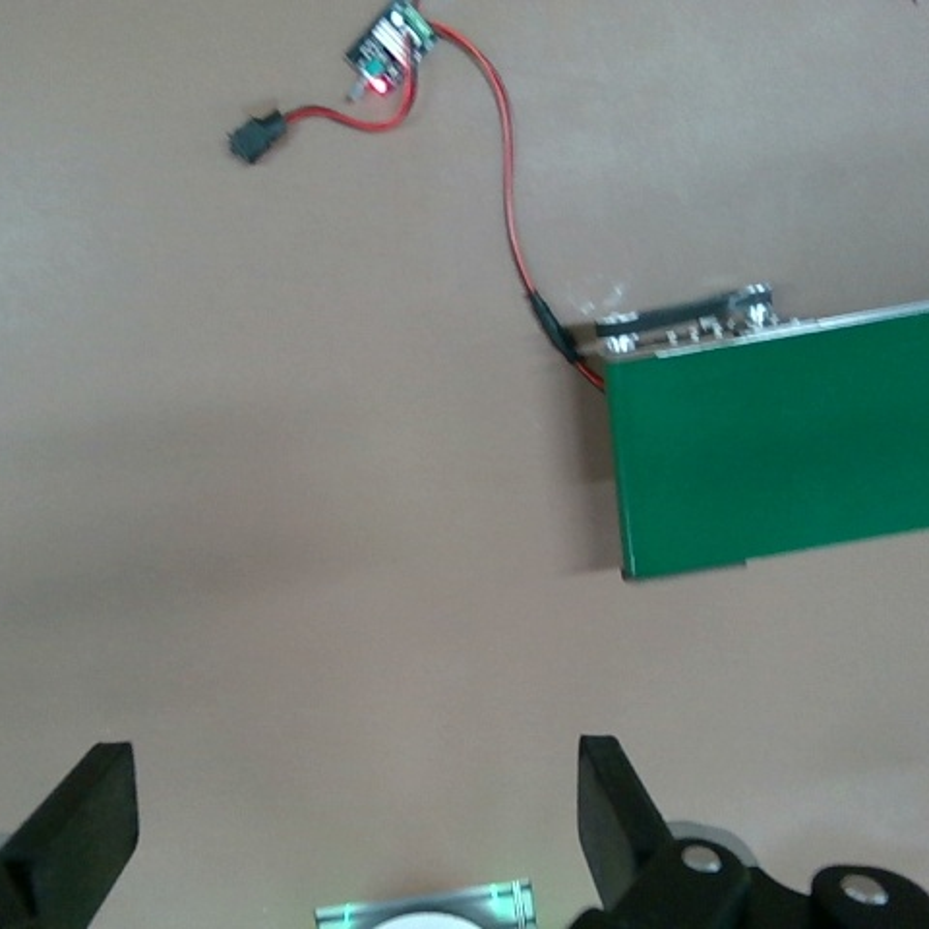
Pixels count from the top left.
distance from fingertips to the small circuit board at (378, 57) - 45 centimeters
